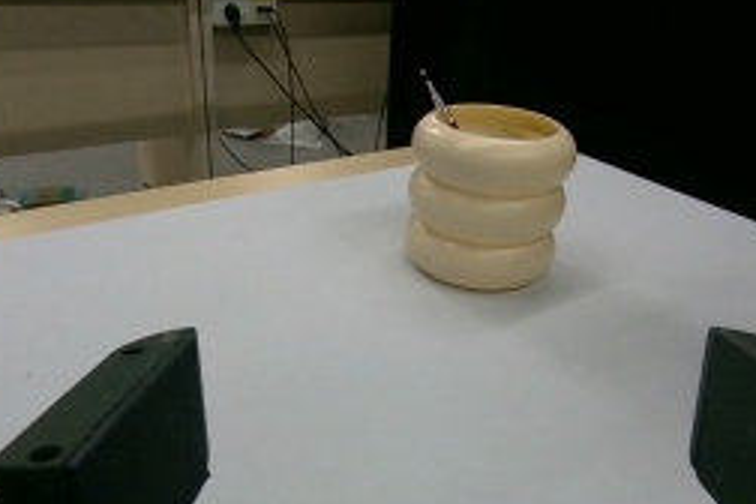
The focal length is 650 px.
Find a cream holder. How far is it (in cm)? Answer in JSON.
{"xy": [493, 163], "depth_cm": 37.3}
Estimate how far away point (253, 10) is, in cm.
161.3
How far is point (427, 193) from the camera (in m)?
0.40
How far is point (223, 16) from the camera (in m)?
1.58
